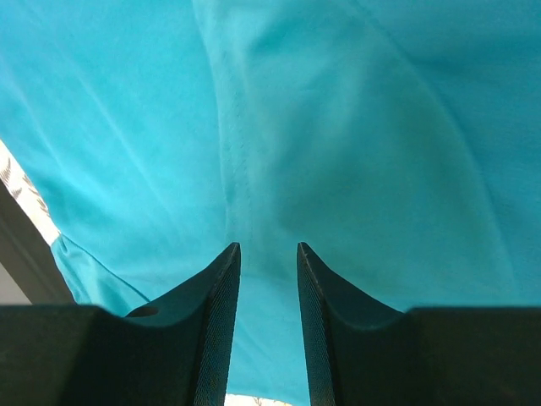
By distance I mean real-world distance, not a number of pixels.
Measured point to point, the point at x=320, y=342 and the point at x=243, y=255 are 12.5cm apart.
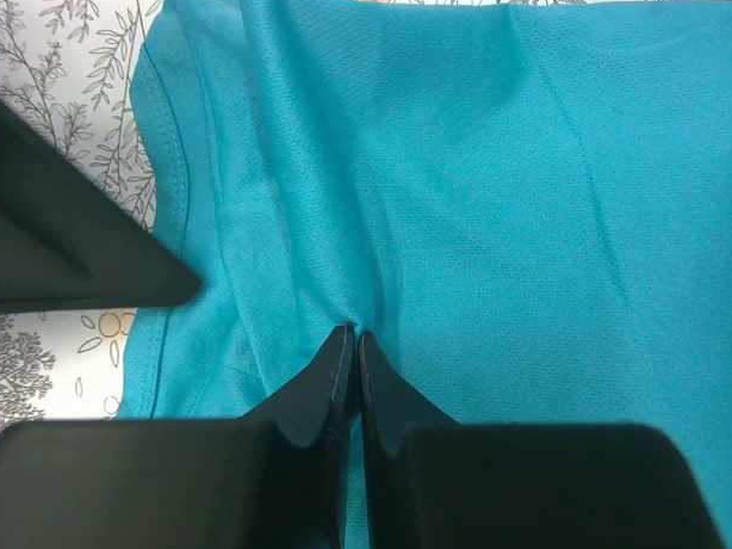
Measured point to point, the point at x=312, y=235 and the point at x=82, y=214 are 7.1cm apart.
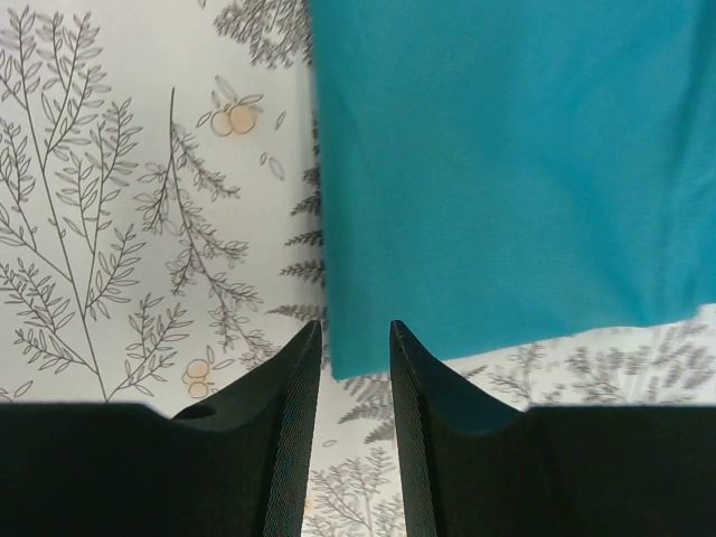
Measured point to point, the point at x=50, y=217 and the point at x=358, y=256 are 11.6cm apart.
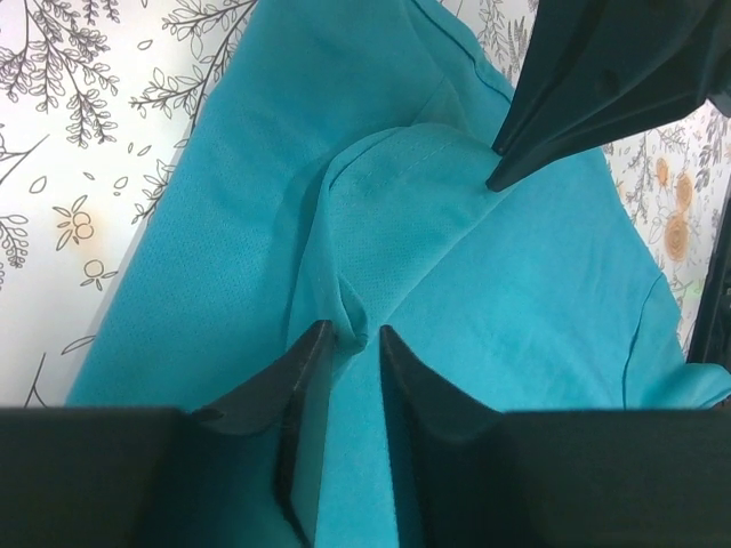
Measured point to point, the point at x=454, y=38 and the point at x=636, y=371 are 26.0cm apart.
